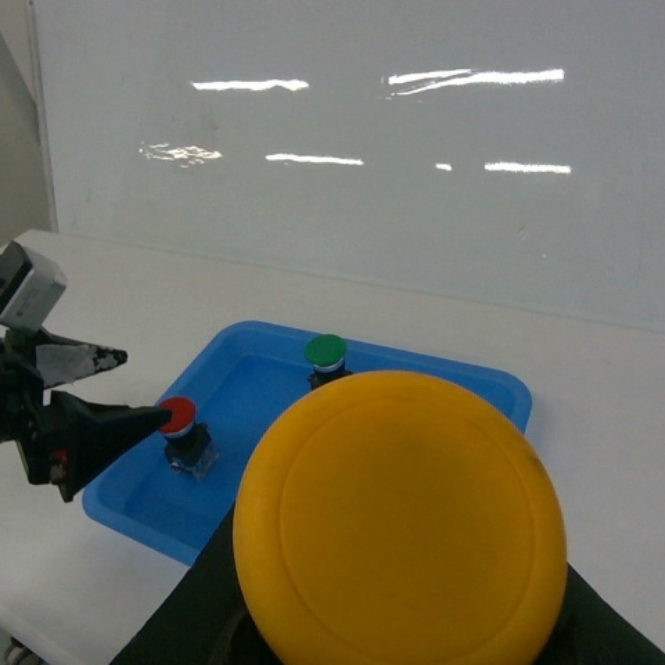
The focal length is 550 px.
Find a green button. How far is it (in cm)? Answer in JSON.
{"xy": [326, 349], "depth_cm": 48.2}
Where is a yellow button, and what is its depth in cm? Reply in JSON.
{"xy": [401, 534], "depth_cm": 6.4}
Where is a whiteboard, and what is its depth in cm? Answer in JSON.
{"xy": [535, 155], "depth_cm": 55.8}
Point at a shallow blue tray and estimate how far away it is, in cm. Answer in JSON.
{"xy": [245, 377], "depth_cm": 58.9}
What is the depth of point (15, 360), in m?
0.321
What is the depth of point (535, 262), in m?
0.591
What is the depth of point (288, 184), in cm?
71.4
